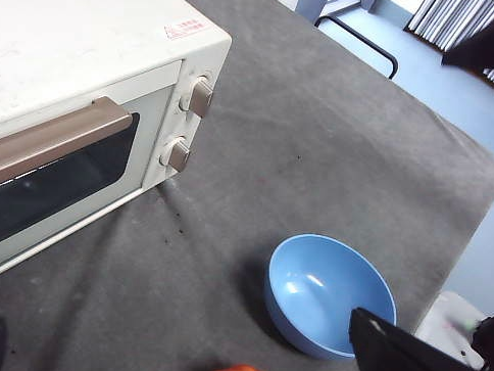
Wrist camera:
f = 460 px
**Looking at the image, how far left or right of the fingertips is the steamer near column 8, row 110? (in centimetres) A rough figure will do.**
left 10

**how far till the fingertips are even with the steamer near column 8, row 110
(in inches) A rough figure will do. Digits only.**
7

